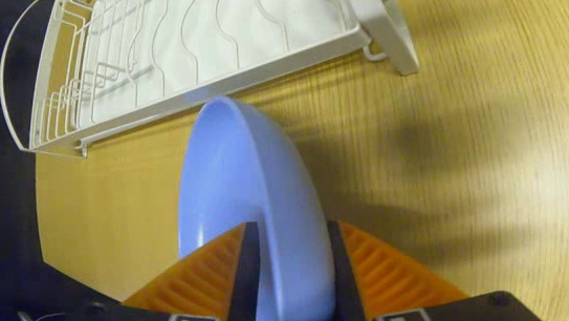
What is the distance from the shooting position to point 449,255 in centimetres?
18.3

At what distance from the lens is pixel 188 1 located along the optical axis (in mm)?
299

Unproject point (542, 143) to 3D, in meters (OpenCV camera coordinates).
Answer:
(0.147, -0.003, 0.158)

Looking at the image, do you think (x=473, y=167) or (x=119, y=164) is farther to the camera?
(x=119, y=164)

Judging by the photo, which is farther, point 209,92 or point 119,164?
point 119,164

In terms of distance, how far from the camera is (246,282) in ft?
0.369

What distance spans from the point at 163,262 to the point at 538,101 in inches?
12.87

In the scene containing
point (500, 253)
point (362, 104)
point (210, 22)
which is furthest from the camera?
point (210, 22)

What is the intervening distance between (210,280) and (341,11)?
0.698 feet

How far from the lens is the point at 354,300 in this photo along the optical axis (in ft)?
0.319

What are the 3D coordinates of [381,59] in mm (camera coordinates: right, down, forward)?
(64, -74, 208)

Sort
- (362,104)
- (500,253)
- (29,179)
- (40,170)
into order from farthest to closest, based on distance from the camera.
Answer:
(29,179), (40,170), (362,104), (500,253)

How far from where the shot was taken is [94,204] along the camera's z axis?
0.364 meters

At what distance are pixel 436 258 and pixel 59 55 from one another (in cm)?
60.9

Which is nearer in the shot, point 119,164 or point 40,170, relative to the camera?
point 119,164

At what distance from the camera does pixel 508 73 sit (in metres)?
0.170

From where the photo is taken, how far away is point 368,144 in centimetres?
21.5

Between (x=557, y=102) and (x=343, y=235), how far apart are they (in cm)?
15.1

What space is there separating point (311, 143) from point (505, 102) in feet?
0.430

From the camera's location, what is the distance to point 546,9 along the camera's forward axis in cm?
15.2

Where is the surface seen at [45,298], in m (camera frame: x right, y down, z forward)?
(-0.653, 0.492, 0.713)

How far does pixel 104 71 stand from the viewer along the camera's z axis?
36.7cm
